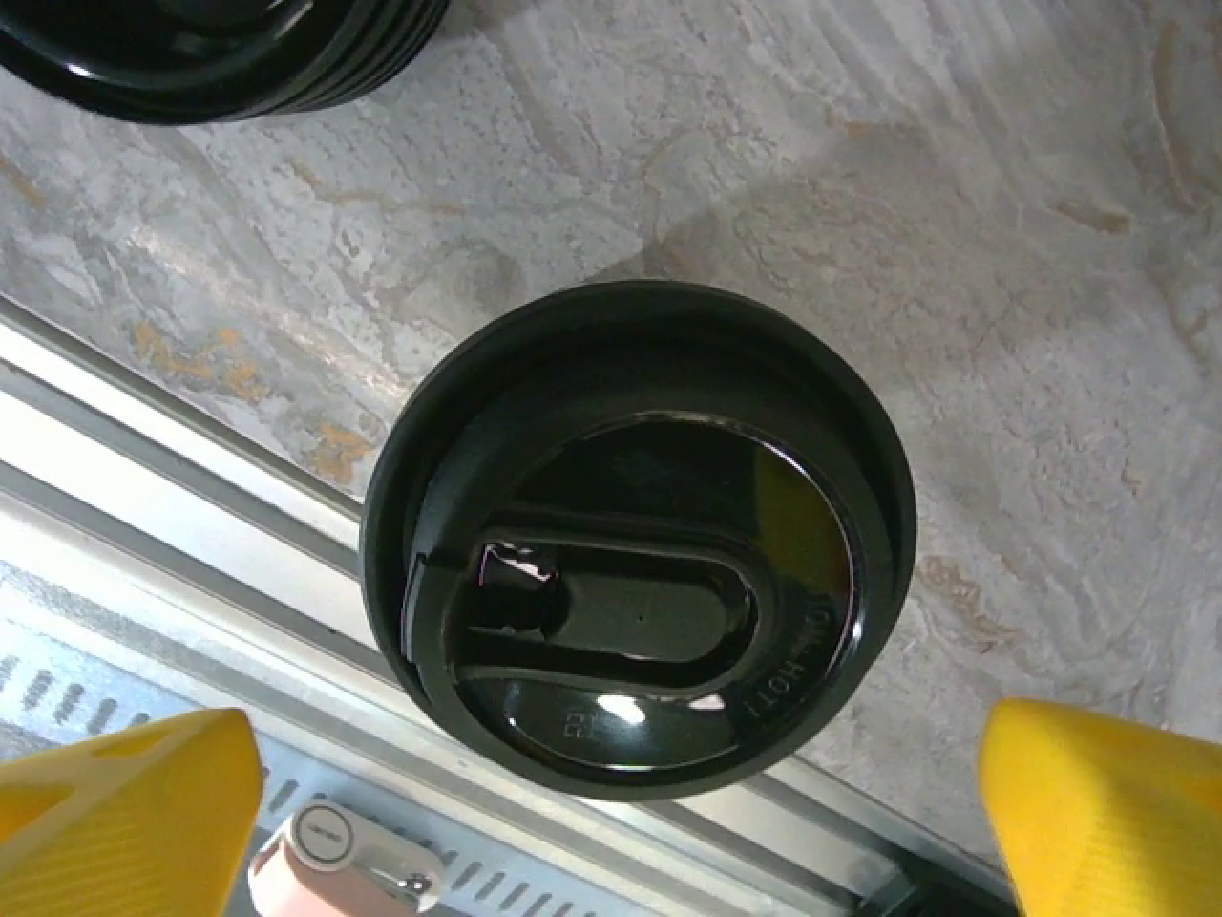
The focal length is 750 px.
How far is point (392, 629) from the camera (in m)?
0.12
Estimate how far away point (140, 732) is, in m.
0.09
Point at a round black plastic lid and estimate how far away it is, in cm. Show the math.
Location: (638, 533)
Edge pixels: (413, 401), (861, 675)
Size in the image = √((861 − 413)² + (675 − 401)²) = 525 px
Physical size ≈ 8.0 cm
Distance from the camera = focal length × physical size / size in the image = 750 × 8.0 / 525 = 11.4 cm
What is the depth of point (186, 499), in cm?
22.5
